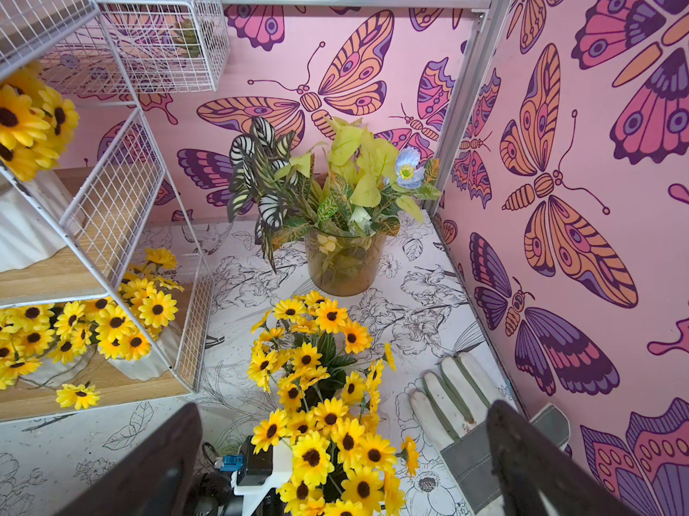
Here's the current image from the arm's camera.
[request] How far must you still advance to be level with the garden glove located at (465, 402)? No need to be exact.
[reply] The garden glove located at (465, 402): 24 centimeters.
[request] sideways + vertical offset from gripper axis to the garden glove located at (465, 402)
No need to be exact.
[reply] The sideways and vertical offset from the gripper's axis to the garden glove located at (465, 402) is 18 centimeters right and 30 centimeters down.
